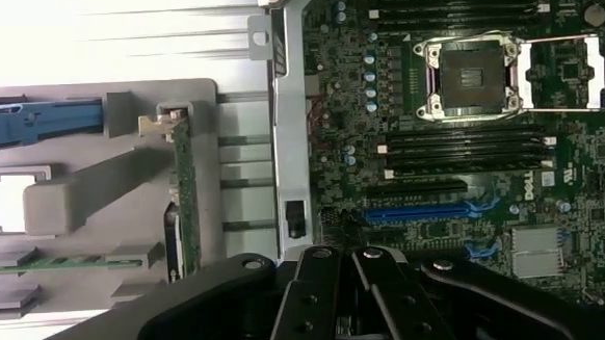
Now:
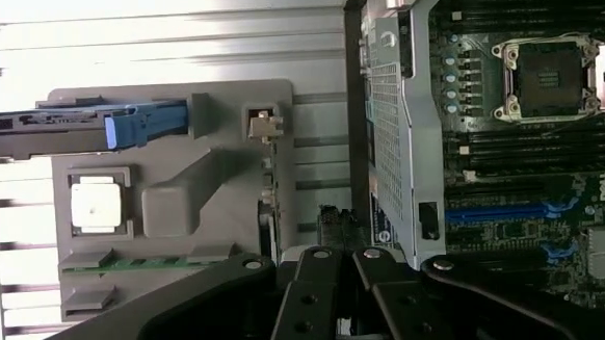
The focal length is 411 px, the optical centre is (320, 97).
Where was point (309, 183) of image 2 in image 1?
[234, 182]
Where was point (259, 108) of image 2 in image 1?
[173, 107]
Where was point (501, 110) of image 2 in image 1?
[423, 109]
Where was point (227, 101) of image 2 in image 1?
[152, 100]
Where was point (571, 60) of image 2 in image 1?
[494, 59]
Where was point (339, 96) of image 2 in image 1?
[264, 94]
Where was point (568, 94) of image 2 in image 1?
[491, 92]
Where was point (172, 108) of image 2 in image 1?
[79, 107]
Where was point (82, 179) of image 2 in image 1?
[3, 178]
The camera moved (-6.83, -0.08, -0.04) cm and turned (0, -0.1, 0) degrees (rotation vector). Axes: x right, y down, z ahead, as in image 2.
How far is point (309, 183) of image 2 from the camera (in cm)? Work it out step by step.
Match in image 1: (234, 182)
Lens distortion: small
With the camera's turn undone = (234, 182) rotated by (0, 0.1, 0) degrees = (235, 182)
Parallax in x = 235 − 309 = -74 px
Pixels from centre = 235 − 320 = -85 px
Depth = (focal length × move right − pixels from centre × move ahead) / parallax = (411 × (-6.83) − (-85) × (-0.04)) / (-74) = (-2807.13 − 3.4) / (-74) = -2810.53 / (-74) = 38.0 cm
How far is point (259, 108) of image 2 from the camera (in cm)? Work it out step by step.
Match in image 1: (173, 107)
Lens distortion: small
With the camera's turn undone = (173, 107) rotated by (0, 0.1, 0) degrees = (174, 107)
Parallax in x = 174 − 259 = -85 px
Pixels from centre = 174 − 320 = -146 px
Depth = (focal length × move right − pixels from centre × move ahead) / parallax = (411 × (-6.83) − (-146) × (-0.04)) / (-85) = (-2807.13 − 5.84) / (-85) = -2812.97 / (-85) = 33.1 cm
